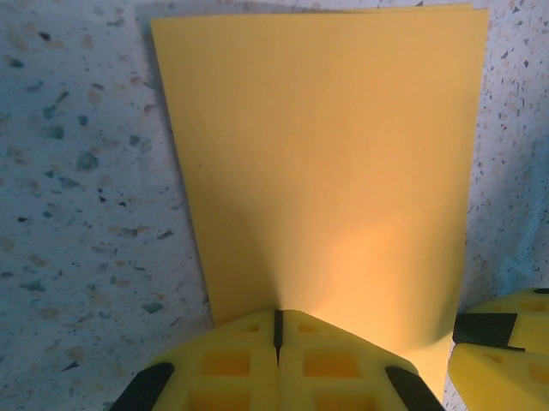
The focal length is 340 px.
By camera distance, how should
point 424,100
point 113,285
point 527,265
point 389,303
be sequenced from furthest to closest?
point 527,265 > point 389,303 > point 424,100 > point 113,285

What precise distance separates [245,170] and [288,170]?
0.037 feet

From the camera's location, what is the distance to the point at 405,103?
0.093 meters

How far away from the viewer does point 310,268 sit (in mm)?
95

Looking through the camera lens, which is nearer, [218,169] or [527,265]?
[218,169]

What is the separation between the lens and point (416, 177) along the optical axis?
104mm

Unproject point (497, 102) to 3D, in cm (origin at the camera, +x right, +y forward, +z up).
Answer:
(7.7, 11.4, 3.5)

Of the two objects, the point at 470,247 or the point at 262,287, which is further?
the point at 470,247

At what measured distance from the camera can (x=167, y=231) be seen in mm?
72

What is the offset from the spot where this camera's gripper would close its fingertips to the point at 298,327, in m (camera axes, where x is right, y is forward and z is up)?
(0.004, -0.015, 0.005)

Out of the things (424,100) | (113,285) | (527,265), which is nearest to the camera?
(113,285)

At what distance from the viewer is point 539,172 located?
14.1 centimetres

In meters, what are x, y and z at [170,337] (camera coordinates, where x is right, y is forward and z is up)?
(-0.025, 0.080, -0.032)

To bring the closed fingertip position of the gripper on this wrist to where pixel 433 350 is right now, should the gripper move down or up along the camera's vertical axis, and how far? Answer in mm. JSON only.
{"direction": "down", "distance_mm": 28}

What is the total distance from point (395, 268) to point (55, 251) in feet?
0.319

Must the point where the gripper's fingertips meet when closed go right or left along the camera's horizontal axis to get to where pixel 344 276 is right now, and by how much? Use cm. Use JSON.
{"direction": "right", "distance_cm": 2.0}

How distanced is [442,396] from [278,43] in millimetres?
173

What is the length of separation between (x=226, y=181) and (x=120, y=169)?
2.2 cm

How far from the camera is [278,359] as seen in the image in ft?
0.214

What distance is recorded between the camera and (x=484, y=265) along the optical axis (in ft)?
0.463

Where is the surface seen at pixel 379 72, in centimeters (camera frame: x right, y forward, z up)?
(2.7, 8.6, 3.4)

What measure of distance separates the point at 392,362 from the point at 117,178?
0.209 ft

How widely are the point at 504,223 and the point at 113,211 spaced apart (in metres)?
0.149

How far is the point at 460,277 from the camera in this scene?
13.5cm

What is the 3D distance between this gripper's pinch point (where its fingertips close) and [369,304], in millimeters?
36

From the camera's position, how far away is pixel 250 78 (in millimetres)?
71

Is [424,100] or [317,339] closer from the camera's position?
[317,339]
